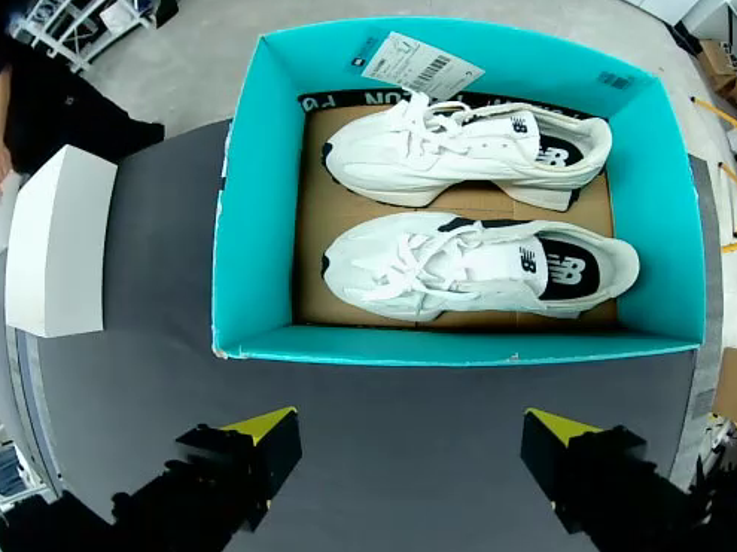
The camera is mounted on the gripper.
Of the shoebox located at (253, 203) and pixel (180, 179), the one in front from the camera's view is the shoebox located at (253, 203).
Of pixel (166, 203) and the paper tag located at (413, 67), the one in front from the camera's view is the paper tag located at (413, 67).
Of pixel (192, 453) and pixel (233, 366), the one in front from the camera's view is pixel (192, 453).
